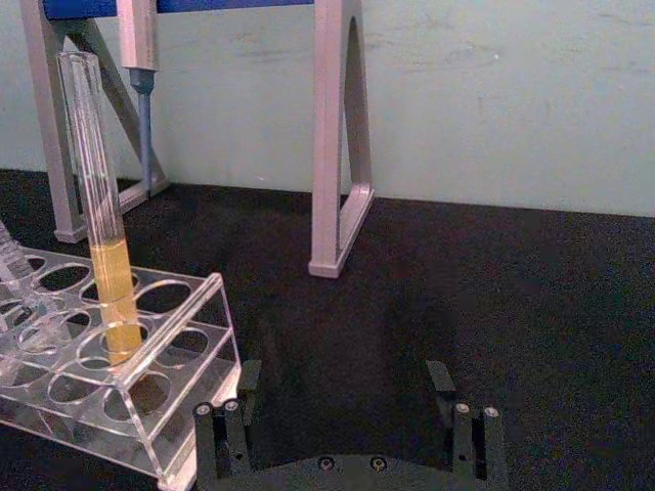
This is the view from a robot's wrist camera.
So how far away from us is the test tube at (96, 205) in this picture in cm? It's about 21.3 cm away.
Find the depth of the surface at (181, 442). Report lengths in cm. Around 21.1 cm.
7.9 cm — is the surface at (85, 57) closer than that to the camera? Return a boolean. false
